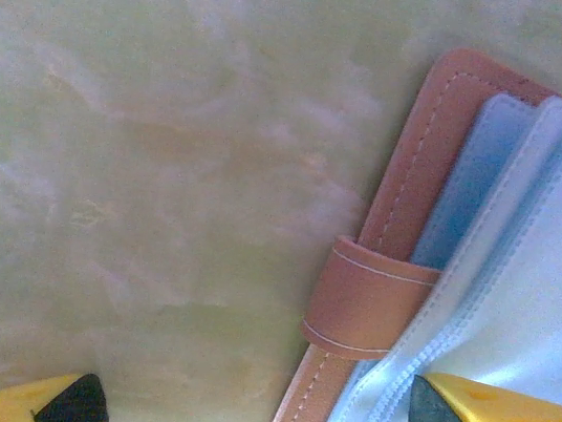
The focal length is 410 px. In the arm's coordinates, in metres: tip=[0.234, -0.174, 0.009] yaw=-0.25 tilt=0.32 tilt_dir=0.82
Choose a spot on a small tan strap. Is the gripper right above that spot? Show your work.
Small tan strap: at (369, 297)
Spot straight below the gripper: (253, 367)
Gap right in the picture ~ 0.020 m
Gap up in the picture ~ 0.022 m
Picture right, in the arm's axes = (cos(yaw), sin(yaw)) = (cos(-0.25), sin(-0.25)) = (0.969, -0.247)
Picture up, in the arm's axes = (-sin(yaw), cos(yaw)) = (0.247, 0.969)
Move = gap right * picture right + gap up * picture up = 0.020 * (0.969, -0.247) + 0.022 * (0.247, 0.969) = (0.025, 0.016) m
Goal = tip + move = (0.234, -0.174) + (0.025, 0.016) = (0.259, -0.158) m
Length of the move = sqrt(0.025**2 + 0.016**2) = 0.030 m
Lined up (within 0.02 m)? 0.030 >= 0.02, so no
